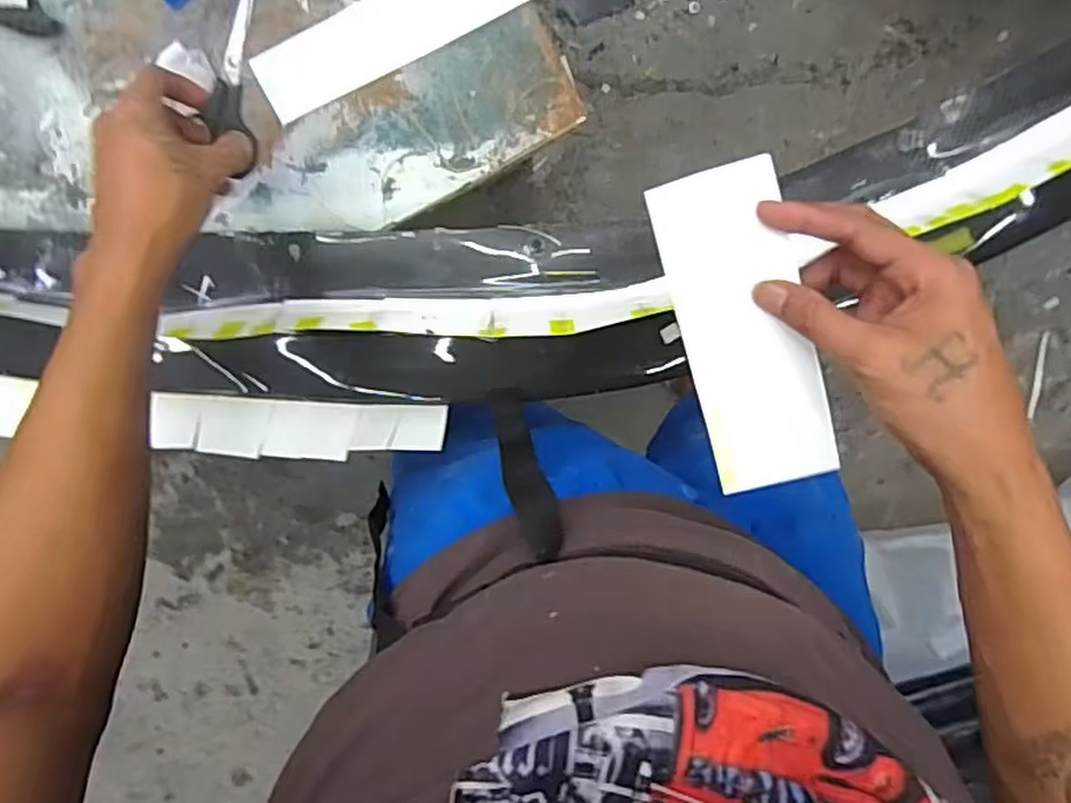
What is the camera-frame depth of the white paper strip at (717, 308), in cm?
38.6
